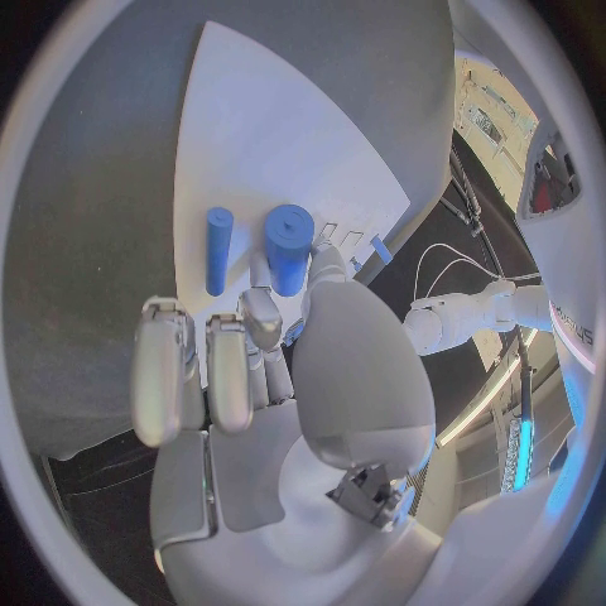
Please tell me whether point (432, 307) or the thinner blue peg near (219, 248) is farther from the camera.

Point (432, 307).

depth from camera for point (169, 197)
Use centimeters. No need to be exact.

6 cm.

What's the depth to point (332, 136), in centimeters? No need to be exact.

9 cm.

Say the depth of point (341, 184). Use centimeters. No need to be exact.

13 cm.

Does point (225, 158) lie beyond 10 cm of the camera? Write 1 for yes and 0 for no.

0

